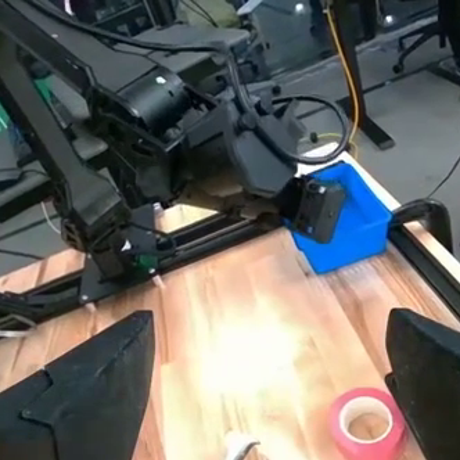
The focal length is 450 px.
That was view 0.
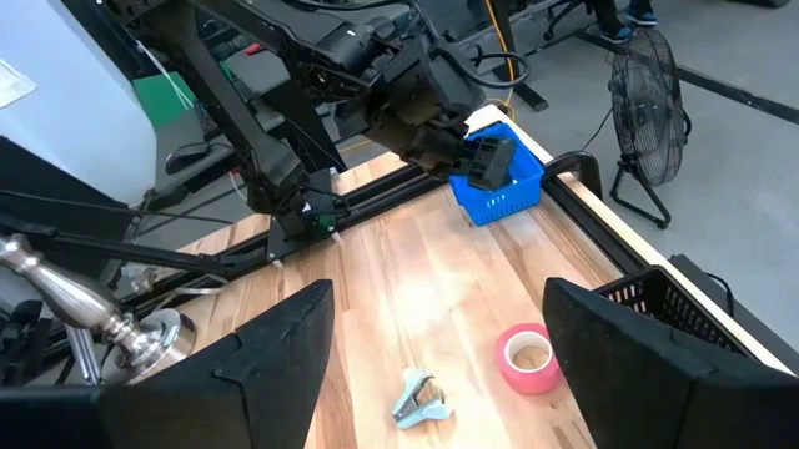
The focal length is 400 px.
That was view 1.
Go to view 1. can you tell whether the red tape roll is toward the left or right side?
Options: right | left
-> right
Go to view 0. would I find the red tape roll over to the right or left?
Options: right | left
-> right
